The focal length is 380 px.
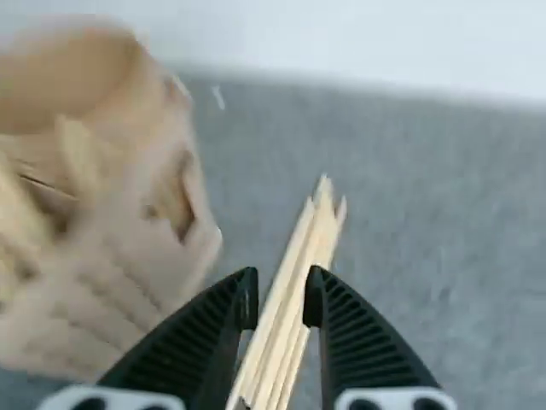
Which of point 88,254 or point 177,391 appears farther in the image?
point 88,254

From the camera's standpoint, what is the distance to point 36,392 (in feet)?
0.826

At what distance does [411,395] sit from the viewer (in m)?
0.075

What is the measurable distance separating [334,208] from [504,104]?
0.747 feet

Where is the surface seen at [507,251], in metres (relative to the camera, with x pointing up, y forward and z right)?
(-0.037, 0.308, 0.178)

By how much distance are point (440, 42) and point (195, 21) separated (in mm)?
240

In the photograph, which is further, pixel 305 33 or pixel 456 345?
pixel 305 33

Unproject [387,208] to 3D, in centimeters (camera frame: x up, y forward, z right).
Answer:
(-0.3, 33.2, 9.0)

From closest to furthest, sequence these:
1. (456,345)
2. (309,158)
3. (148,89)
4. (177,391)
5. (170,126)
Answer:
(177,391) < (148,89) < (170,126) < (456,345) < (309,158)

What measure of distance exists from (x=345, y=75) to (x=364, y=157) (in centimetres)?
10.5

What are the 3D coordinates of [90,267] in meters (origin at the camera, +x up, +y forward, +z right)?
(-0.027, 0.169, -0.084)

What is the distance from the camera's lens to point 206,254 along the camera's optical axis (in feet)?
0.963

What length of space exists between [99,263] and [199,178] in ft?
0.277

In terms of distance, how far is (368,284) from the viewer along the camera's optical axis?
29.2cm

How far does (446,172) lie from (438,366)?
0.571ft

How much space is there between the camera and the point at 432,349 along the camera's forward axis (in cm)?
26.6

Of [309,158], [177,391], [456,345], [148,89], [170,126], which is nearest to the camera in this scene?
[177,391]

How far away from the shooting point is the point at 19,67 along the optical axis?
0.165 meters

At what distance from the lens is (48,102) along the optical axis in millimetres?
179

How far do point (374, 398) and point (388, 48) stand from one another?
1.210ft

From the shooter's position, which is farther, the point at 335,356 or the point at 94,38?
the point at 94,38

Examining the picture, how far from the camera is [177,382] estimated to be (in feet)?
0.259

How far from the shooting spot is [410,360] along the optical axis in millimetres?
85
